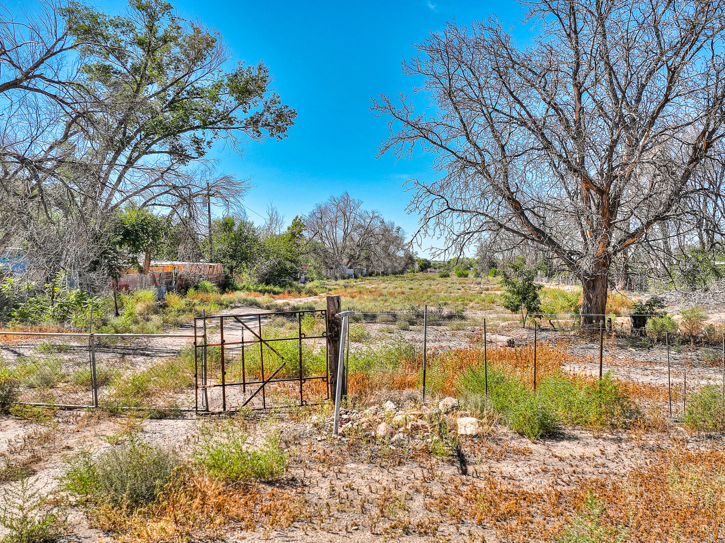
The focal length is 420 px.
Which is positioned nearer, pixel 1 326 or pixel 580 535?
pixel 580 535

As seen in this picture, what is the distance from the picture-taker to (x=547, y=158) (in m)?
12.7

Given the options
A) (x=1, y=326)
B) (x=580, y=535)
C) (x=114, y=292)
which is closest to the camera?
(x=580, y=535)

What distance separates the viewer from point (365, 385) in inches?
318

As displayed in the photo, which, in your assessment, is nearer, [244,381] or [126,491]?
[126,491]

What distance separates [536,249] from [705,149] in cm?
543

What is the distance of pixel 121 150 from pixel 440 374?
12.6 meters

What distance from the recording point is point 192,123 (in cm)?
1812

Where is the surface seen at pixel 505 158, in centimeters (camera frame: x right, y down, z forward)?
(440, -347, 1267)

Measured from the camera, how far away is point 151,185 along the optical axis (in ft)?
41.5

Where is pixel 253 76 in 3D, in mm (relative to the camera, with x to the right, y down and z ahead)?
(-4498, -8120, 17902)

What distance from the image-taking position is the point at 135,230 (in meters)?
18.5

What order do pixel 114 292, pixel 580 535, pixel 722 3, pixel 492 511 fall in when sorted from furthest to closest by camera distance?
pixel 114 292
pixel 722 3
pixel 492 511
pixel 580 535

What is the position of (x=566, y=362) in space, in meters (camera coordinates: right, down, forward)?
(5.11, 2.27, 10.20)

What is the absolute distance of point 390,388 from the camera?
322 inches

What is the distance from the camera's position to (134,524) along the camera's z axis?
3965 millimetres

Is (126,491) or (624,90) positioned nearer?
(126,491)

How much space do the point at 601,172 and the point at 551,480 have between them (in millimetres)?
10622

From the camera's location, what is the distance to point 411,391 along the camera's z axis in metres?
8.04

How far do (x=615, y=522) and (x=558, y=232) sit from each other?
36.9 feet

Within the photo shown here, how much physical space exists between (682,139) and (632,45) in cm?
325

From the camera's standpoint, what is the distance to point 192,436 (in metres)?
6.21

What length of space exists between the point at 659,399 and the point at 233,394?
8.01m
